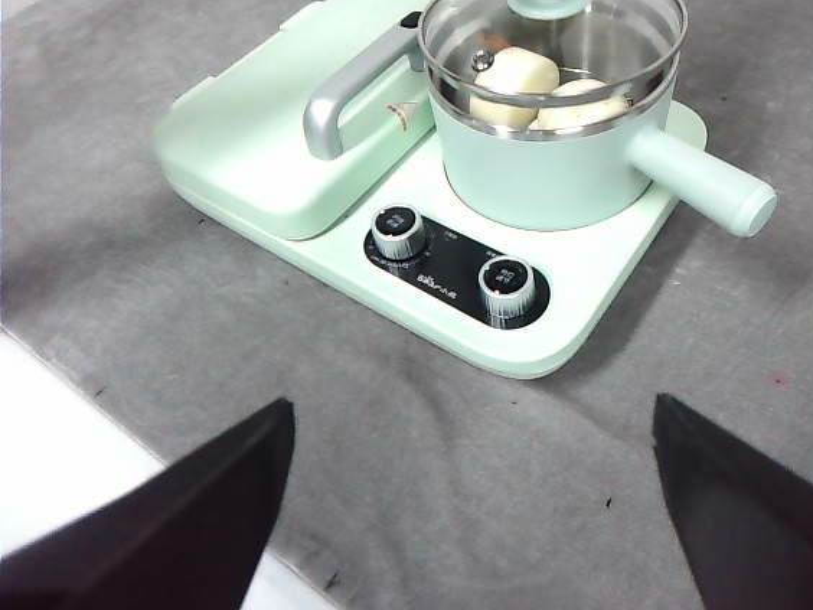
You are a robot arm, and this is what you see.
So how long's the handle seen at (715, 188)? Report lengths in centimeters. Round it. Say it as you would aloud. eight centimetres
Any idea how wide the handle seen at (715, 188) is? Report lengths in centimeters. Round it. Say it as you would aloud. three centimetres
What's the depth of the handle seen at (715, 188) in this frame? Report lengths in centimeters. Round it. Say it as you would aloud. thirty-five centimetres
What's the z-distance of the smooth cream-white block seen at (521, 69) from the camera? Report lengths in centimeters. Round it. Say it as you would aloud. thirty-eight centimetres
